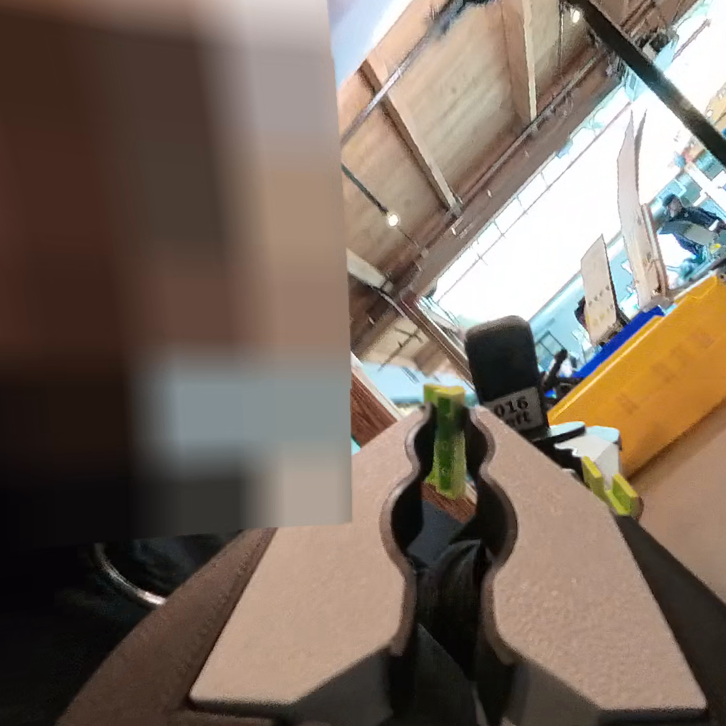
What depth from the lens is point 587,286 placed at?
2695mm

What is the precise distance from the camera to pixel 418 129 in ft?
16.82

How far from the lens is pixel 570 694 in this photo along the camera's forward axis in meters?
0.06

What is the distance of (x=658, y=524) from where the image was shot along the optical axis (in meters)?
0.35

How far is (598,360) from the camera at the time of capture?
169.5 cm

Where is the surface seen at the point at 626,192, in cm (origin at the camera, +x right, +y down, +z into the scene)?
(73.3, -44.7, 142.2)

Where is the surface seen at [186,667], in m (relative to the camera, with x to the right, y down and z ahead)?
(-0.022, 0.040, 0.066)

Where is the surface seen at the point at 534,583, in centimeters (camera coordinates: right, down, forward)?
(2.6, 3.3, 7.1)

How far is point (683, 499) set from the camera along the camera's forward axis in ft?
1.14

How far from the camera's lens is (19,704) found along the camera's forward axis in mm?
204

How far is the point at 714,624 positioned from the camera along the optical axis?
0.199 feet

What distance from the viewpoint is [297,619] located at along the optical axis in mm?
71
